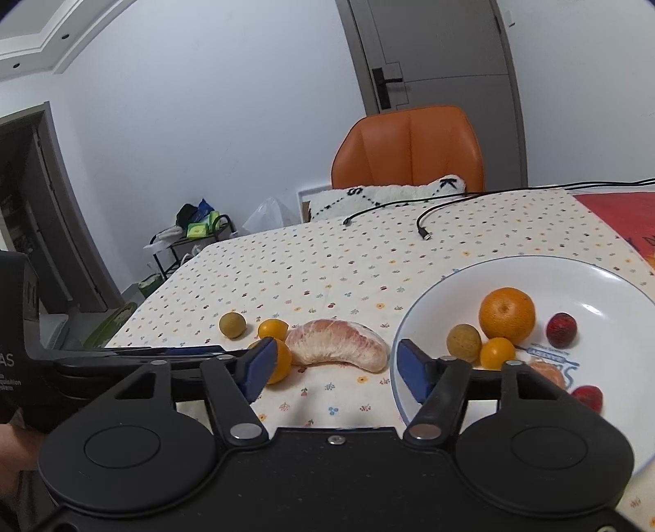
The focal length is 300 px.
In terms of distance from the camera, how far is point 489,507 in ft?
0.111

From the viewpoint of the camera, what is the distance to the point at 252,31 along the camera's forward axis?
1.310 meters

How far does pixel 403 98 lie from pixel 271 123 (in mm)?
760

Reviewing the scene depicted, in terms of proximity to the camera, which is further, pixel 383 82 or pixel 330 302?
pixel 383 82

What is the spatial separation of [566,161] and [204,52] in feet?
6.719

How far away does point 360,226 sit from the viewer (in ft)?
1.595

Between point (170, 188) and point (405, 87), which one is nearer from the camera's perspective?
point (405, 87)

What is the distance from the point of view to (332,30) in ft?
4.188

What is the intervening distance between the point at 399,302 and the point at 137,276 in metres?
2.788

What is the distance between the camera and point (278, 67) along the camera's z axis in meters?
1.420

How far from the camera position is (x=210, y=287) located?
0.425 m

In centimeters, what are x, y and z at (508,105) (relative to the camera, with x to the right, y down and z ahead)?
(94.8, -91.7, 131.6)

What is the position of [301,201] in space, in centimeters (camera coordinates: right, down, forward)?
(-20.7, -41.4, 178.0)

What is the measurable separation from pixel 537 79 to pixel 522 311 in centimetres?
149.9

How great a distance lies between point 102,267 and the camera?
2151 millimetres

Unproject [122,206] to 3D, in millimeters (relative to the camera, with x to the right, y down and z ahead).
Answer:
(-1753, -533, 2015)

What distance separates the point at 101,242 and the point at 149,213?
0.725m

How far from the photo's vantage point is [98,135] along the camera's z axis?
5.639ft

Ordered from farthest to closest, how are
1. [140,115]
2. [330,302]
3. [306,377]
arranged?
[140,115], [330,302], [306,377]

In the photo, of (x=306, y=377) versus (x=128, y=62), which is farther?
(x=128, y=62)

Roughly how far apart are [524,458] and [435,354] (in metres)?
0.161

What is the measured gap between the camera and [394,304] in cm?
28.9

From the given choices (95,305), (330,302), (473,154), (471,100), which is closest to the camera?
(330,302)
